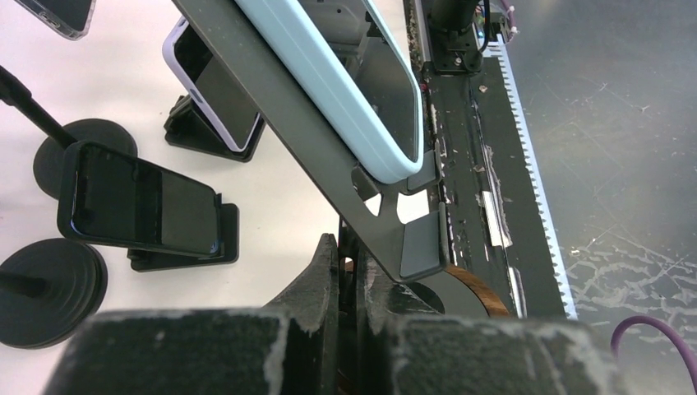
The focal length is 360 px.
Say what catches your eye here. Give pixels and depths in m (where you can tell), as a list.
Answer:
- grey plate [304, 148]: 0.080 m
- small lip [422, 176]
- phone stand [386, 239]: 0.094 m

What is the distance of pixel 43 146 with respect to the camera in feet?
1.386

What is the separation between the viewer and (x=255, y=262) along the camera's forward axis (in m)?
0.395

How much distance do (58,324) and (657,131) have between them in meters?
0.758

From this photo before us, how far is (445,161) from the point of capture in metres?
0.455

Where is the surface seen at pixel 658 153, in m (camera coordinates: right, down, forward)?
(0.408, -0.061, 0.471)

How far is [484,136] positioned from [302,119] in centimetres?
43.6

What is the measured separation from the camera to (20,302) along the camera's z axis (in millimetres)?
353

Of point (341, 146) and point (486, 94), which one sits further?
point (486, 94)

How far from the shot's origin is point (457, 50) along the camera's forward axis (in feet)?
1.691

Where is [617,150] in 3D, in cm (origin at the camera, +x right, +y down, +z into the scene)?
(35.3, -6.5, 47.1)

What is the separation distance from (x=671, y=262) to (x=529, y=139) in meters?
0.214

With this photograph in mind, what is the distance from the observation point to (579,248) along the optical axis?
414mm

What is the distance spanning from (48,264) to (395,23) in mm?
546

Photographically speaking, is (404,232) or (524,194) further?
(524,194)

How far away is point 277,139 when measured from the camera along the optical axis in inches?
18.08

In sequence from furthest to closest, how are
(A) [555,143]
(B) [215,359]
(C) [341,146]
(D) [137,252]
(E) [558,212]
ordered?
(A) [555,143] > (E) [558,212] > (D) [137,252] > (C) [341,146] > (B) [215,359]

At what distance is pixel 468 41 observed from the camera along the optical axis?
0.524 m
